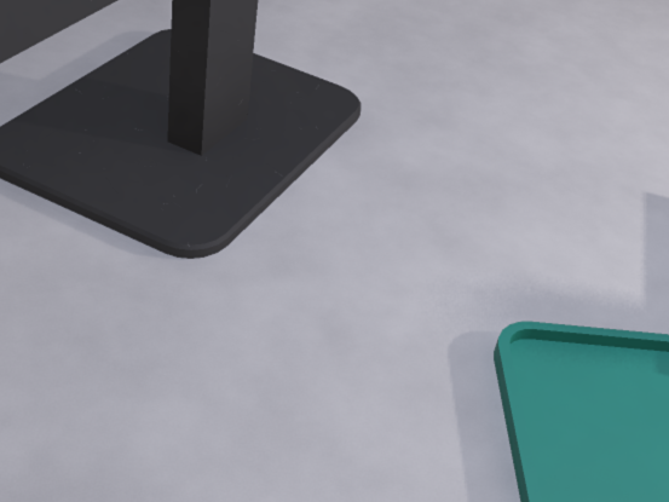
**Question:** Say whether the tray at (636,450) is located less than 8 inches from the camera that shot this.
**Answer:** No

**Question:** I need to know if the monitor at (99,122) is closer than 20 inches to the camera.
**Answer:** No

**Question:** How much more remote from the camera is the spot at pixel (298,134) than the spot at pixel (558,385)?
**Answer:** 5.4 inches

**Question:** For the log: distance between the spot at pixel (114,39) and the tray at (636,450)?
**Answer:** 18.5 inches

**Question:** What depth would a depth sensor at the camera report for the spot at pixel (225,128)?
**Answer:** 24.4 inches

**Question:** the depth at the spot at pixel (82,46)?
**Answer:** 27.8 inches

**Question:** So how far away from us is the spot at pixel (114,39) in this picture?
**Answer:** 28.4 inches

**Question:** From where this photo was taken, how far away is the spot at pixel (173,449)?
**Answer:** 17.3 inches

